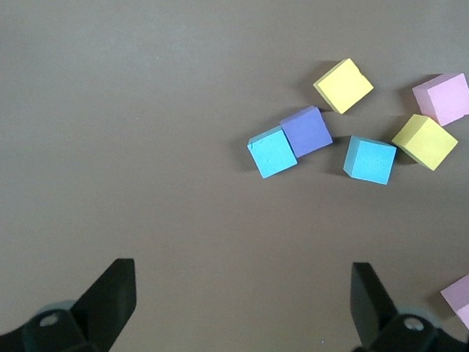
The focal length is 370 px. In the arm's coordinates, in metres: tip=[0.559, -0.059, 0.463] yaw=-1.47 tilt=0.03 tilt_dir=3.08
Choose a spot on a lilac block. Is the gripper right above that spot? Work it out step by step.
Lilac block: pixel (305, 128)
Spot straight below the gripper: (261, 150)
Error right in the image ≈ 0.067 m
Error up in the image ≈ 0.032 m
Image right, in the arm's axes = (cos(yaw), sin(yaw)) = (cos(-1.47), sin(-1.47)) = (0.101, -0.995)
Image up, in the arm's axes = (-sin(yaw), cos(yaw)) = (0.995, 0.101)
Move = error right × image right + error up × image up = 0.067 × (0.101, -0.995) + 0.032 × (0.995, 0.101) = (0.039, -0.063) m
Goal = tip + move = (0.559, -0.059) + (0.039, -0.063) = (0.598, -0.122) m
Length of the move = √(0.039² + (-0.063)²) = 0.074 m
Lined up (within 0.02 m)? 0.074 ≥ 0.02, so no
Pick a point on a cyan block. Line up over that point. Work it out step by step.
Cyan block: pixel (271, 152)
Spot straight below the gripper: (261, 150)
Error right in the image ≈ 0.014 m
Error up in the image ≈ -0.002 m
Image right, in the arm's axes = (cos(yaw), sin(yaw)) = (cos(-1.47), sin(-1.47)) = (0.101, -0.995)
Image up, in the arm's axes = (-sin(yaw), cos(yaw)) = (0.995, 0.101)
Move = error right × image right + error up × image up = 0.014 × (0.101, -0.995) + (-0.002) × (0.995, 0.101) = (-0.001, -0.014) m
Goal = tip + move = (0.559, -0.059) + (-0.001, -0.014) = (0.558, -0.073) m
Length of the move = √((-0.001)² + (-0.014)²) = 0.014 m
Lined up already (within 0.02 m)? 0.014 < 0.02, so yes
